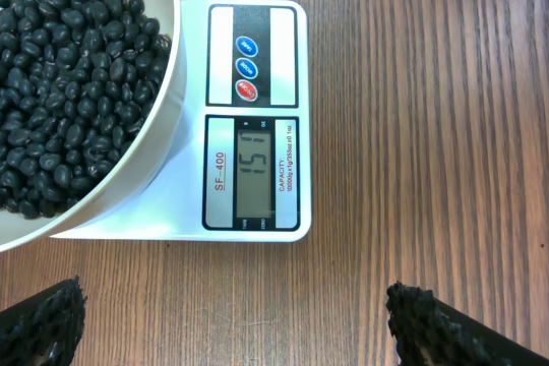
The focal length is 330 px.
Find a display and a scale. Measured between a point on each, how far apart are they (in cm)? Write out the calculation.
Display: at (254, 140), depth ≈ 19.5 cm
Scale: at (227, 193), depth ≈ 19.0 cm
Offset in the image plane ≈ 3.5 cm
Depth offset = 19.5 - 19.0 = 0.5 cm
Distance = √(offset in the image plane² + depth offset²) = √(3.5² + 0.5²) = 3.5 cm
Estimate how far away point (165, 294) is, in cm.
20.5
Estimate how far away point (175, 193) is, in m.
0.190
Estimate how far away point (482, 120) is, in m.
0.205
